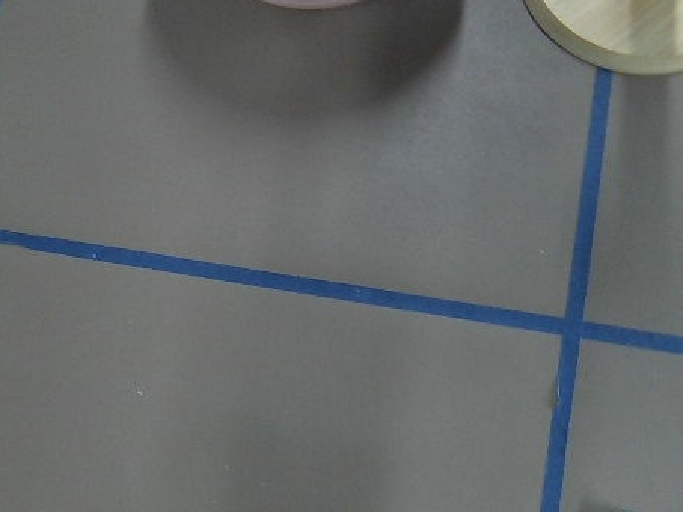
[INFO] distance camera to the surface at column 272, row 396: 40 centimeters.
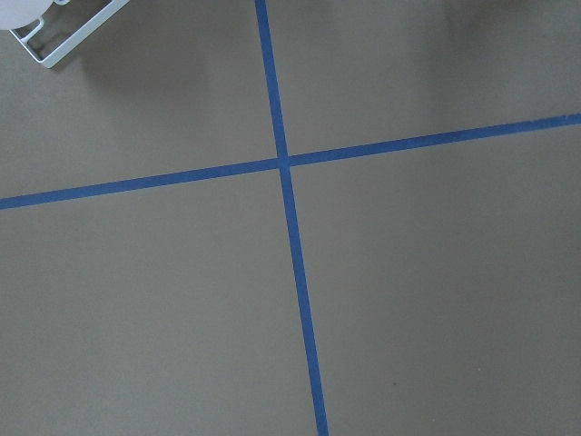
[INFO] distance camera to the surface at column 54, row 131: 39 centimeters.
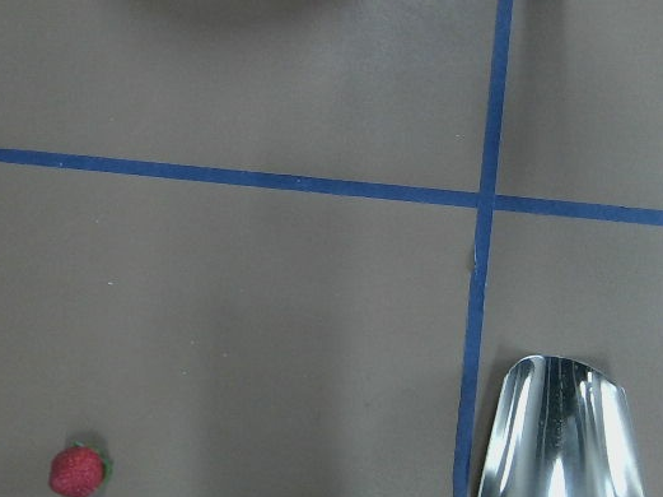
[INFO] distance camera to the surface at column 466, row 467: 37 centimeters.
